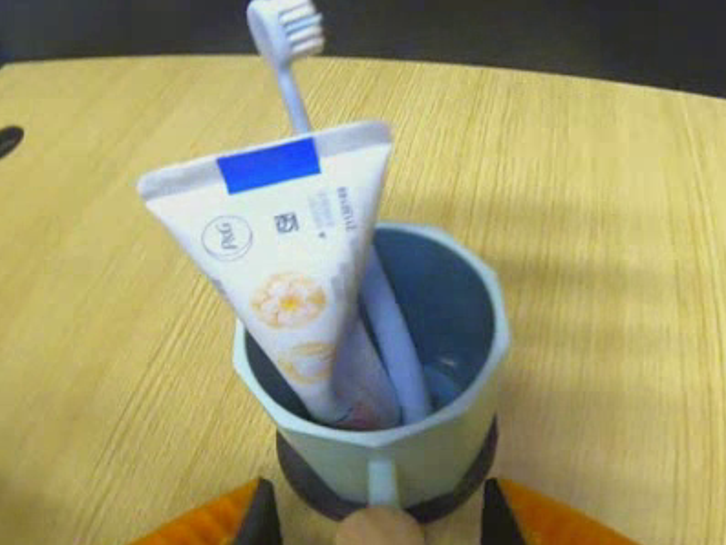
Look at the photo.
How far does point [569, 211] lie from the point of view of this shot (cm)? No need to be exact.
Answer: about 31 centimeters
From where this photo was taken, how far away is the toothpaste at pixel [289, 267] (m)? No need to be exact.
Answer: about 0.12 meters
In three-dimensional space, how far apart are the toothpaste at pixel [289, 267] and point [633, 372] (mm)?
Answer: about 194 millimeters
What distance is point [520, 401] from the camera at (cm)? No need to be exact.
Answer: about 25 centimeters
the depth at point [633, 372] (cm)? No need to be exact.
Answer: about 25 centimeters
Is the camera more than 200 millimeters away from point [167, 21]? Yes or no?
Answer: yes
